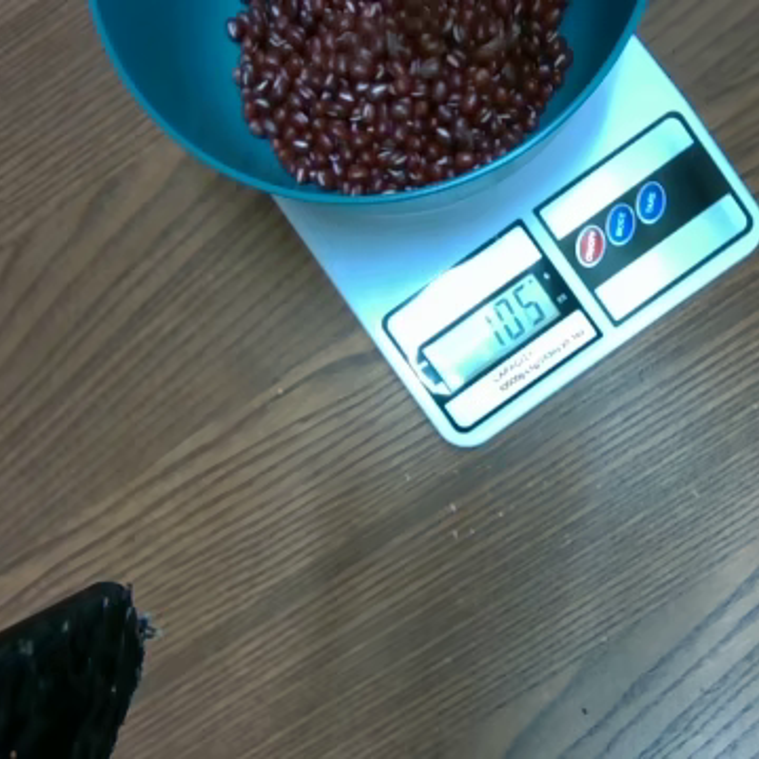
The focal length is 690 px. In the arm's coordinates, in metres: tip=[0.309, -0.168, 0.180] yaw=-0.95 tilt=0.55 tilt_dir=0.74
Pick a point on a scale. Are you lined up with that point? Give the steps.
Scale: pixel (673, 95)
Where the gripper would land: (505, 503)
Error right in the picture ≈ 0.066 m
Error up in the picture ≈ 0.159 m
Picture right, in the arm's axes = (cos(yaw), sin(yaw)) = (cos(-0.95), sin(-0.95)) = (0.582, -0.813)
Picture up, in the arm's axes = (-sin(yaw), cos(yaw)) = (0.813, 0.582)
Move = error right × picture right + error up × picture up = 0.066 × (0.582, -0.813) + 0.159 × (0.813, 0.582) = (0.168, 0.039) m
New position = tip + move = (0.309, -0.168) + (0.168, 0.039) = (0.477, -0.129) m
Distance to move = √(0.168² + 0.039²) = 0.172 m
Lined up (within 0.02 m)? 0.172 ≥ 0.02, so no
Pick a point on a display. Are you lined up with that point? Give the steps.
Display: pixel (511, 323)
Where the gripper would land: (505, 503)
Error right in the picture ≈ 0.003 m
Error up in the picture ≈ 0.071 m
Picture right, in the arm's axes = (cos(yaw), sin(yaw)) = (cos(-0.95), sin(-0.95)) = (0.582, -0.813)
Picture up, in the arm's axes = (-sin(yaw), cos(yaw)) = (0.813, 0.582)
Move = error right × picture right + error up × picture up = 0.003 × (0.582, -0.813) + 0.071 × (0.813, 0.582) = (0.059, 0.039) m
New position = tip + move = (0.309, -0.168) + (0.059, 0.039) = (0.368, -0.129) m
Distance to move = √(0.059² + 0.039²) = 0.071 m
Lined up (within 0.02 m)? 0.071 ≥ 0.02, so no
